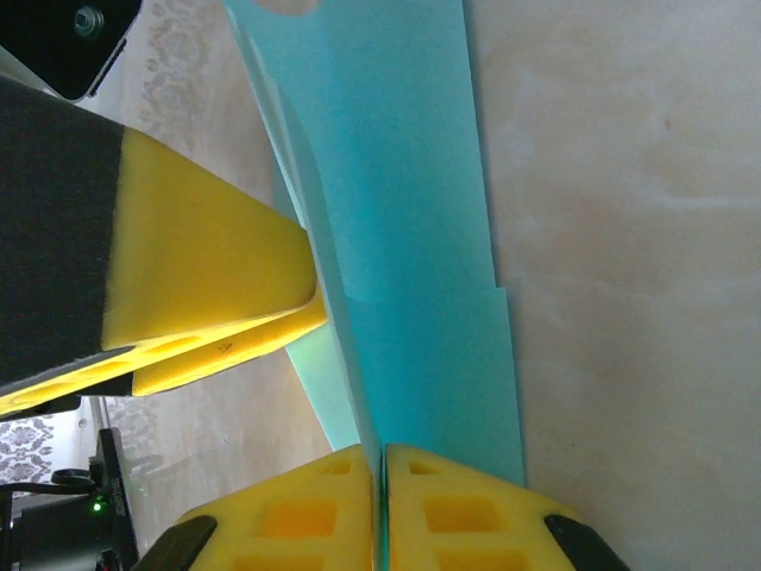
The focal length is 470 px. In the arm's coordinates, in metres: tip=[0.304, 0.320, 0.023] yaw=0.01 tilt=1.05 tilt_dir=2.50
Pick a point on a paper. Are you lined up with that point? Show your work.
Paper: at (398, 214)
Spot straight below the gripper: (429, 457)
Offset right in the image ≈ -0.004 m
Offset up in the image ≈ 0.054 m
Image right, in the arm's axes = (cos(yaw), sin(yaw)) = (cos(0.01), sin(0.01)) = (1.000, 0.010)
Image up, in the arm's axes = (-sin(yaw), cos(yaw)) = (-0.010, 1.000)
Move = offset right · image right + offset up · image up = -0.004 · (1.000, 0.010) + 0.054 · (-0.010, 1.000) = (-0.005, 0.054) m
Target = tip + move = (0.304, 0.320) + (-0.005, 0.054) = (0.299, 0.374) m
Distance to move = √((-0.005)² + 0.054²) = 0.054 m
Lined up (within 0.02 m)? 0.054 ≥ 0.02, so no
